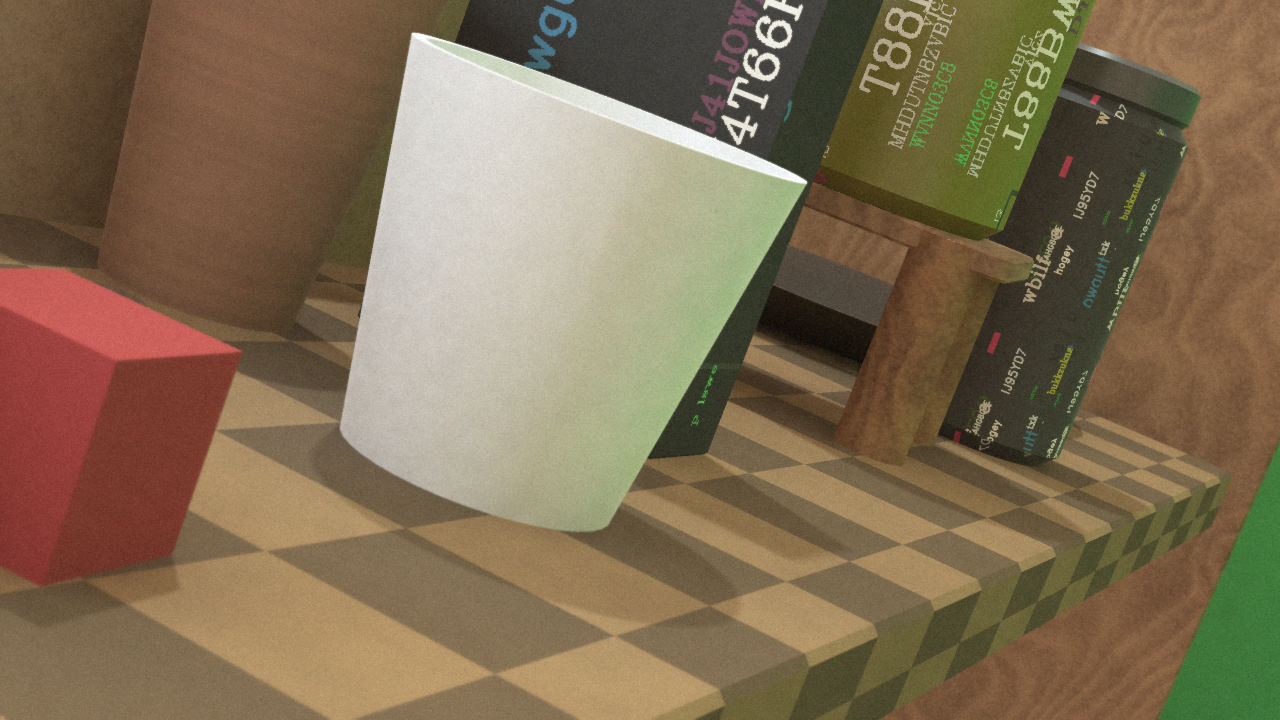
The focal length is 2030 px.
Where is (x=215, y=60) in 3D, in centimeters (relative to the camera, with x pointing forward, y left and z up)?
(46.0, 9.6, 6.8)

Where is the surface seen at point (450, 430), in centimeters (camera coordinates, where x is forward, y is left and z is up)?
(39.7, 3.7, -1.4)

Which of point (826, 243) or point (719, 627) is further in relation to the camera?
point (826, 243)

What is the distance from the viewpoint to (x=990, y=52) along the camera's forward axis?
619 millimetres

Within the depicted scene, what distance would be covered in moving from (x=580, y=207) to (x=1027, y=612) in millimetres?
264

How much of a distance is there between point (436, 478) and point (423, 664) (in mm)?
98

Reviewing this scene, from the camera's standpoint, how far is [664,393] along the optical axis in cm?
40.9

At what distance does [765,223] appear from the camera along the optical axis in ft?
1.318

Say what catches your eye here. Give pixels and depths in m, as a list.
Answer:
- cup [543, 285]: 0.386 m

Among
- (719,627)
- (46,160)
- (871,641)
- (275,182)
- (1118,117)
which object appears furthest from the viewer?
(1118,117)

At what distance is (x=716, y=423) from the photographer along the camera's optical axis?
53.6 cm

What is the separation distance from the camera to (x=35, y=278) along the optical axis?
0.302 metres

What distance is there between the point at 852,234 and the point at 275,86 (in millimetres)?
639

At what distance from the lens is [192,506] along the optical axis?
338 millimetres

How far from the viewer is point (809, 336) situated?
0.844 m

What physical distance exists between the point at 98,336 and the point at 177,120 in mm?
193

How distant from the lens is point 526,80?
45.2 cm

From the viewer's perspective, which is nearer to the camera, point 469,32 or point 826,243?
point 469,32
